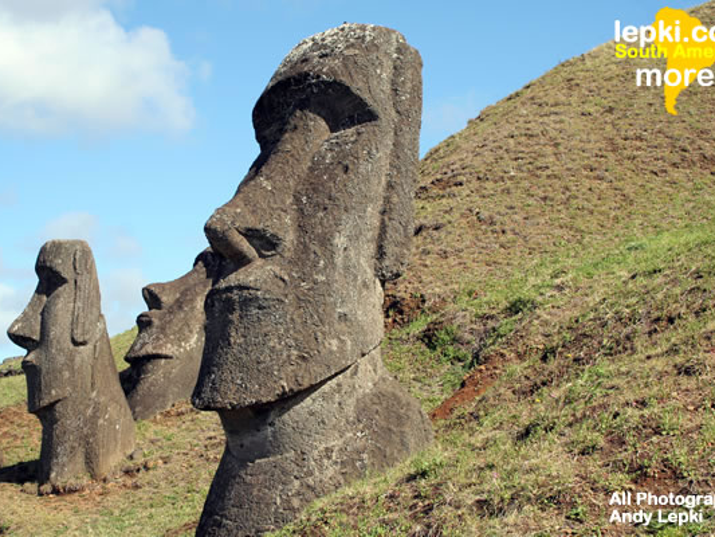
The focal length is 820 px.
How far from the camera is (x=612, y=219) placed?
616 inches

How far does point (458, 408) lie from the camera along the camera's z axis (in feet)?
27.3

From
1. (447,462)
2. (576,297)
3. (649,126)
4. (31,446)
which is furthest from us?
(649,126)

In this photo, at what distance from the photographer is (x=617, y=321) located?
8.41 metres

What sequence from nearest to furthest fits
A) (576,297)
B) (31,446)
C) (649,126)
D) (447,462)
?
(447,462) → (576,297) → (31,446) → (649,126)

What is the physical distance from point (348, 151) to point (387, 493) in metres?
2.63

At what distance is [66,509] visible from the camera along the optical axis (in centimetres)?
945

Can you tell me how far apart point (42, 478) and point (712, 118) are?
55.9 feet

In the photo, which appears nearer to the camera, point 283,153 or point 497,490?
point 497,490

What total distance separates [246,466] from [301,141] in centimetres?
257

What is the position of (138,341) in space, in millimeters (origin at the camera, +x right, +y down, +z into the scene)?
(-3532, 1181, 13208)

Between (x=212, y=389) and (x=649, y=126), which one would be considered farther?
(x=649, y=126)

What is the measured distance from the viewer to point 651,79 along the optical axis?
22906 mm

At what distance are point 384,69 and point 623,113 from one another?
51.8 ft

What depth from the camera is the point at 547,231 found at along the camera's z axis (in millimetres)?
15526

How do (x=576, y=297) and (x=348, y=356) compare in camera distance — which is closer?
(x=348, y=356)

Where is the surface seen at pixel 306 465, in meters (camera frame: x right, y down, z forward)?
(-0.38, 1.45, 6.01)

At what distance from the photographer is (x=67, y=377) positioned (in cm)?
1044

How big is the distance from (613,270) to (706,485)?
702cm

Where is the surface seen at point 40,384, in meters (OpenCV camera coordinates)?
(-4.03, 1.48, 10.41)

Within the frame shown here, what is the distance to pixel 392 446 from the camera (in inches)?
249

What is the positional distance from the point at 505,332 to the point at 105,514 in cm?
524

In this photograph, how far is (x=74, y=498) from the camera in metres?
9.84
